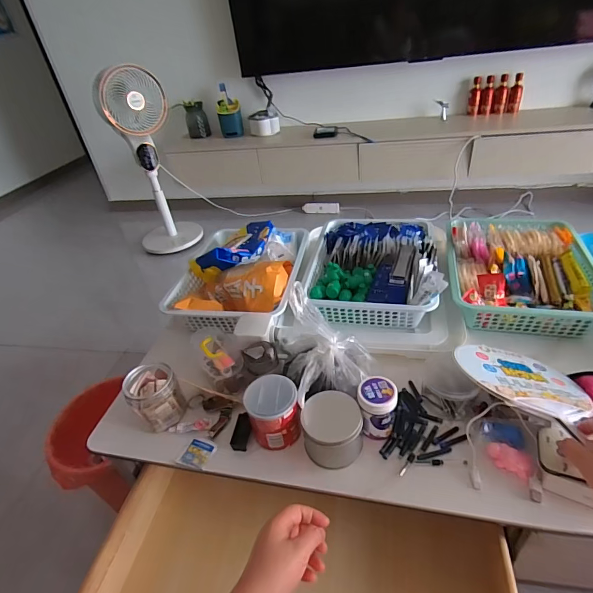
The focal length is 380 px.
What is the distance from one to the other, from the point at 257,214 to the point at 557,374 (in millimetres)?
1726

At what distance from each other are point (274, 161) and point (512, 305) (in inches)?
55.19

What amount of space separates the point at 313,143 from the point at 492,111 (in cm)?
85.3

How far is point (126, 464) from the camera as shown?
648mm

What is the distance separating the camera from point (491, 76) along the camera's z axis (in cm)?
169.7

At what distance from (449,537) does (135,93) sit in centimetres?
173.7

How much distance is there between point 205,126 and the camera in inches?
77.69

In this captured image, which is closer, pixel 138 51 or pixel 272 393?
pixel 272 393

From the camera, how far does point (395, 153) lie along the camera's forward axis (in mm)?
1765

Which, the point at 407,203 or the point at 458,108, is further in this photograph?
the point at 407,203

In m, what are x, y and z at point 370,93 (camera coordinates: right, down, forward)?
(0.357, -0.977, 1.819)

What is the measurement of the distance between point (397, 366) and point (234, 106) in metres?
1.67

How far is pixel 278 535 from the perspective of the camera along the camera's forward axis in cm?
42.2

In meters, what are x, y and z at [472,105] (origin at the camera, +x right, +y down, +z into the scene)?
(0.822, -0.893, 1.760)

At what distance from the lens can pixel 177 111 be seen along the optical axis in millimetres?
1893

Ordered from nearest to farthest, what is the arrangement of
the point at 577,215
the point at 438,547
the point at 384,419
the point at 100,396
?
1. the point at 384,419
2. the point at 438,547
3. the point at 100,396
4. the point at 577,215

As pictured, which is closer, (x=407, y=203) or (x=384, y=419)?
(x=384, y=419)

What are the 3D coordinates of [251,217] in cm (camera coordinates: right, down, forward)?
(-24.5, -43.5, 209.1)

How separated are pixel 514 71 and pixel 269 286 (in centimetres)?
172.0

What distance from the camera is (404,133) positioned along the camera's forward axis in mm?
1853

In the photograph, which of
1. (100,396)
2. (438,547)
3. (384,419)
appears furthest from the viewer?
(100,396)

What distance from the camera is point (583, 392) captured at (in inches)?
21.53

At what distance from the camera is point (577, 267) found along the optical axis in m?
0.73
